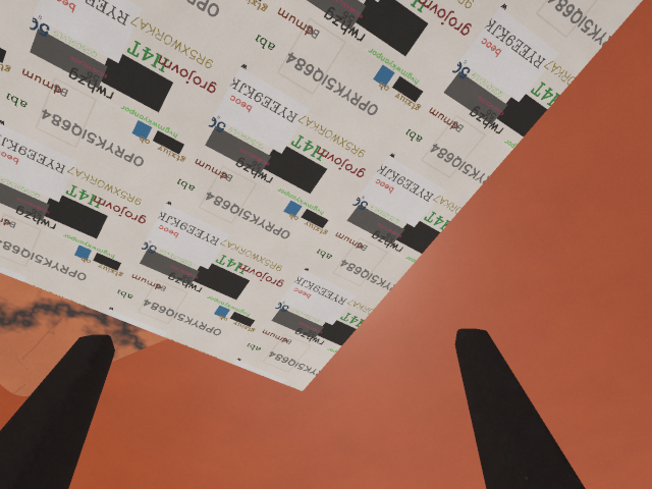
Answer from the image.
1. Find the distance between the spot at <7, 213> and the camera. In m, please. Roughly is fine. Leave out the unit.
0.25
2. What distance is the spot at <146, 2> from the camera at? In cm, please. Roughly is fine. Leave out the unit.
20
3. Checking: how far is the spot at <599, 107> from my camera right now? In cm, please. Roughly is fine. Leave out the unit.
23
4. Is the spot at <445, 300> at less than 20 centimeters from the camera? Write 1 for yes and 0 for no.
0
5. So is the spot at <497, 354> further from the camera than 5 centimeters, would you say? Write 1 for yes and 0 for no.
1
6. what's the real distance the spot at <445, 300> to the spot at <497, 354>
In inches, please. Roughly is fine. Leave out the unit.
7
